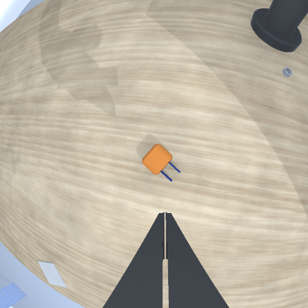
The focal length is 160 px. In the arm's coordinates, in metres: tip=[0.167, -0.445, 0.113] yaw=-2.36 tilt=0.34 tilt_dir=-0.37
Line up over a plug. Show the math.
Plug: at (158, 160)
Where the gripper would land: (176, 191)
Offset right in the image ≈ -0.018 m
Offset up in the image ≈ 0.035 m
Image right, in the arm's axes = (cos(yaw), sin(yaw)) = (cos(-2.36), sin(-2.36)) = (-0.710, -0.704)
Image up, in the arm's axes = (-sin(yaw), cos(yaw)) = (0.704, -0.710)
Move = offset right × image right + offset up × image up = -0.018 × (-0.710, -0.704) + 0.035 × (0.704, -0.710) = (0.037, -0.012) m
Goal = tip + move = (0.167, -0.445) + (0.037, -0.012) = (0.204, -0.457) m
Length of the move = √(0.037² + (-0.012)²) = 0.039 m
Already lined up (within 0.02 m)? 0.039 ≥ 0.02, so no
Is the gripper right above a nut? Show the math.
Nut: at (288, 70)
Where the gripper would land: (176, 191)
Offset right in the image ≈ 0.163 m
Offset up in the image ≈ 0.160 m
Image right, in the arm's axes = (cos(yaw), sin(yaw)) = (cos(-2.36), sin(-2.36)) = (-0.710, -0.704)
Image up, in the arm's axes = (-sin(yaw), cos(yaw)) = (0.704, -0.710)
Move = offset right × image right + offset up × image up = 0.163 × (-0.710, -0.704) + 0.160 × (0.704, -0.710) = (-0.003, -0.228) m
Goal = tip + move = (0.167, -0.445) + (-0.003, -0.228) = (0.164, -0.673) m
Length of the move = √((-0.003)² + (-0.228)²) = 0.228 m
Lined up (within 0.02 m)? 0.228 ≥ 0.02, so no
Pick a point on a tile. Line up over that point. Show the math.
Tile: at (52, 273)
Where the gripper would land: (176, 191)
Offset right in the image ≈ -0.235 m
Offset up in the image ≈ -0.188 m
Image right, in the arm's axes = (cos(yaw), sin(yaw)) = (cos(-2.36), sin(-2.36)) = (-0.710, -0.704)
Image up, in the arm's axes = (-sin(yaw), cos(yaw)) = (0.704, -0.710)
Move = offset right × image right + offset up × image up = -0.235 × (-0.710, -0.704) + (-0.188) × (0.704, -0.710) = (0.034, 0.299) m
Goal = tip + move = (0.167, -0.445) + (0.034, 0.299) = (0.201, -0.146) m
Length of the move = √(0.034² + 0.299²) = 0.301 m
Already lined up (within 0.02 m)? 0.301 ≥ 0.02, so no
